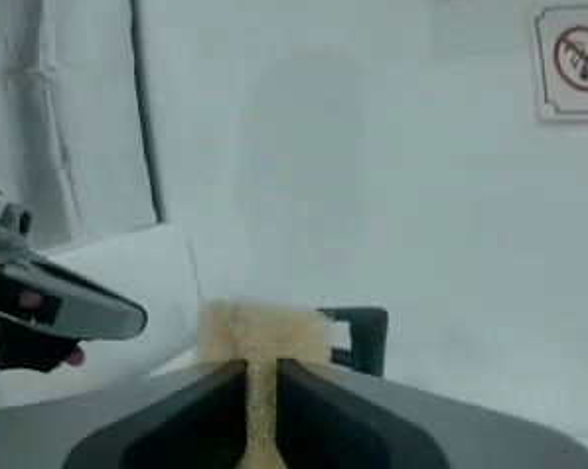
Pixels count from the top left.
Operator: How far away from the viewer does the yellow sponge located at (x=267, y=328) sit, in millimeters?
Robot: about 123 millimeters
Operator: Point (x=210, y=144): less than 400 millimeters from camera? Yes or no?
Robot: no
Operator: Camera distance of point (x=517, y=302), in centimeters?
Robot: about 29.3 centimeters
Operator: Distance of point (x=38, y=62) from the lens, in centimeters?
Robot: about 37.9 centimeters
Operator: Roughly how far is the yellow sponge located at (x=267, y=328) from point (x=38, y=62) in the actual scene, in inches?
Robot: about 24.9 inches
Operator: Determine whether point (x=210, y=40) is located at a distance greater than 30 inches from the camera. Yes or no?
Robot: no
